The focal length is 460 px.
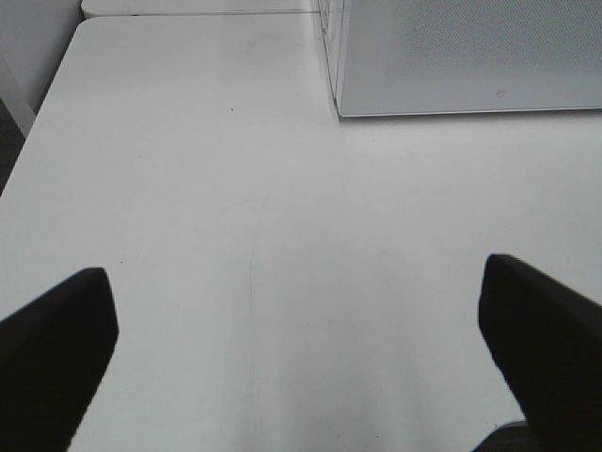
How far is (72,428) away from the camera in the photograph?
0.10 m

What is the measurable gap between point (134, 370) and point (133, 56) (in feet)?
1.41

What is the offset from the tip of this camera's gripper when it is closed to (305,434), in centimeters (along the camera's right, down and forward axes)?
(0.4, 12.8, 20.6)

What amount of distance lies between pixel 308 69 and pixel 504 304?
539 mm

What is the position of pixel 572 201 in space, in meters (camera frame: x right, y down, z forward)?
(0.272, -0.004, 0.467)

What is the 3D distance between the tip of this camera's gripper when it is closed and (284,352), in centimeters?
25.8

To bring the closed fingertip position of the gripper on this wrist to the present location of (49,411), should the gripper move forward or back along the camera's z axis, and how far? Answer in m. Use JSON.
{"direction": "back", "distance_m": 0.030}

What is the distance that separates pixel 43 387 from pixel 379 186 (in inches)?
16.29

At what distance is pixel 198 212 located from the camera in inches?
17.86

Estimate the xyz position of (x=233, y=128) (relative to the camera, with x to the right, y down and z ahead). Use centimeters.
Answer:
(-7.5, -8.8, 53.3)

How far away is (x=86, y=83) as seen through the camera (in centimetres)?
58.5

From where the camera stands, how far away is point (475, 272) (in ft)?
1.36

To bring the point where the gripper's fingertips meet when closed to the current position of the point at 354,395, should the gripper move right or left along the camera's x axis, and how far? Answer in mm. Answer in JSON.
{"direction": "right", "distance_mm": 40}

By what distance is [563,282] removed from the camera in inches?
16.03

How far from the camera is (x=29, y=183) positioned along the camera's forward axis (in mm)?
476

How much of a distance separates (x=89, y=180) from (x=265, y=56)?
0.29m

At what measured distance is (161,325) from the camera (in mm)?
378

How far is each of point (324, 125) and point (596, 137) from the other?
30.5 centimetres

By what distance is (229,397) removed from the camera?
13.48 inches

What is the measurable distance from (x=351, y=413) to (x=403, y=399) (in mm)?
40

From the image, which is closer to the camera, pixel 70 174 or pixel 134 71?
pixel 70 174

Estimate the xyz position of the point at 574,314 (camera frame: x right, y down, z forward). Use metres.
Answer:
(0.052, 0.021, 0.089)

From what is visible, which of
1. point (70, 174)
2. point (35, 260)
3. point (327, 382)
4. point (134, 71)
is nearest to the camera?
point (327, 382)

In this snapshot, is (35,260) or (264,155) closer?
(35,260)

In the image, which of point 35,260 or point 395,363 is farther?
point 35,260

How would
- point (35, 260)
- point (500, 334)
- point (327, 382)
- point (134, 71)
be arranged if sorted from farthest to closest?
point (134, 71) > point (35, 260) > point (327, 382) > point (500, 334)

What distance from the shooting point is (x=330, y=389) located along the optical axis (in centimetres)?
34.7
